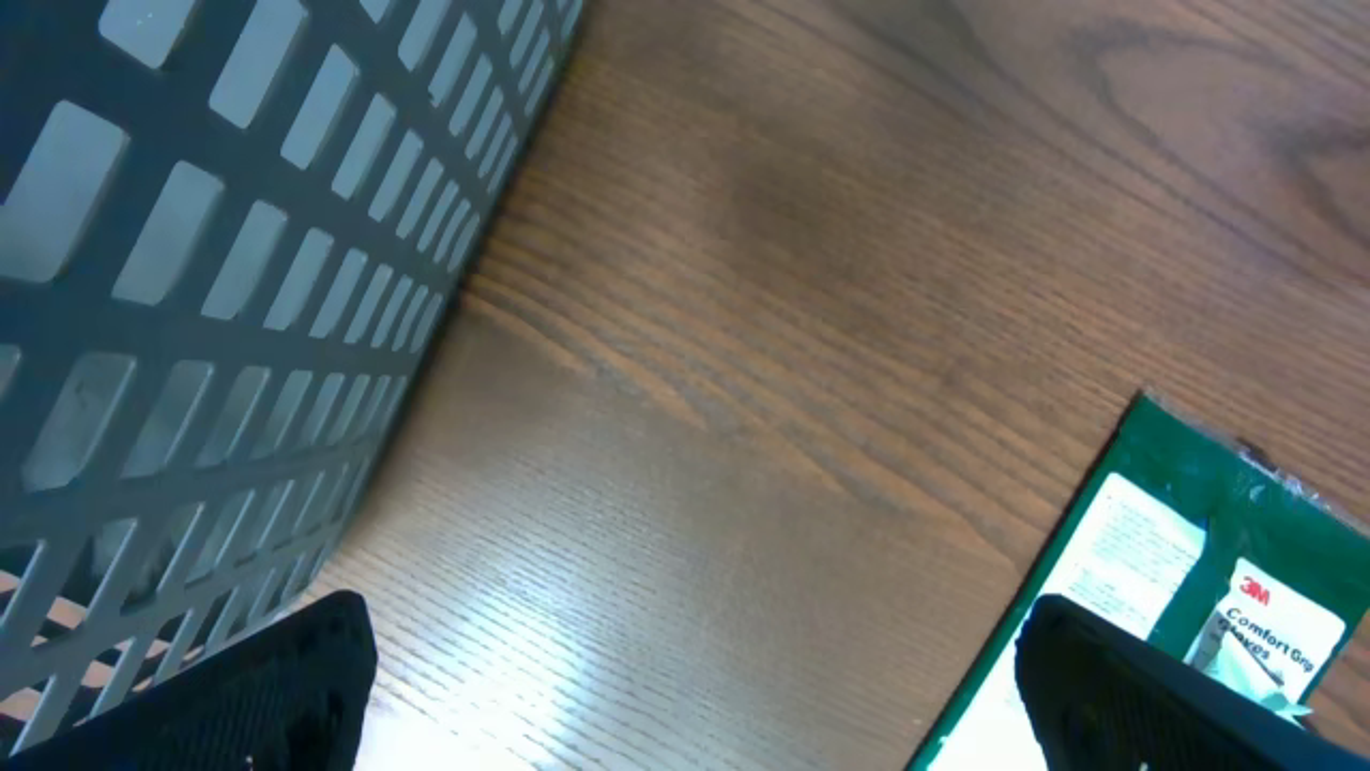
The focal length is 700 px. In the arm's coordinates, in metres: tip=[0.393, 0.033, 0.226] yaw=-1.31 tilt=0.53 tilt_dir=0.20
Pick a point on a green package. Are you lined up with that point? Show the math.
Green package: at (1201, 549)
Going straight down, the gripper lands at: (669, 496)
Offset right in the image ≈ 0.247 m
Offset up in the image ≈ -0.022 m
Image right, in the arm's axes = (cos(yaw), sin(yaw)) = (cos(-1.31), sin(-1.31)) = (0.258, -0.966)
Image up, in the arm's axes = (-sin(yaw), cos(yaw)) = (0.966, 0.258)
Move = offset right · image right + offset up · image up = 0.247 · (0.258, -0.966) + (-0.022) · (0.966, 0.258) = (0.042, -0.244) m
Target = tip + move = (0.393, 0.033) + (0.042, -0.244) = (0.435, -0.211) m
Distance to move = √(0.042² + (-0.244)²) = 0.248 m
Lined up (within 0.02 m)? 0.248 ≥ 0.02, so no
